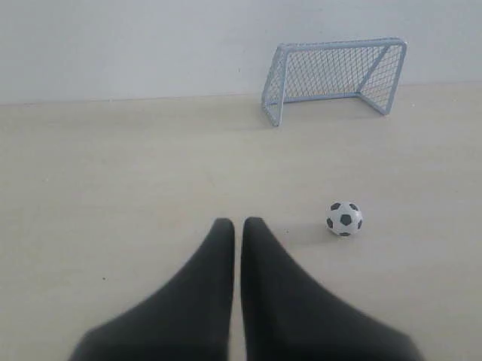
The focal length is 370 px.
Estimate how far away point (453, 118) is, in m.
0.62
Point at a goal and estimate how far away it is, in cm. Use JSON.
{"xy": [331, 71], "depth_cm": 65.8}
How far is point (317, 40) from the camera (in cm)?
65.8
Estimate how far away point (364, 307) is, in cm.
31.1
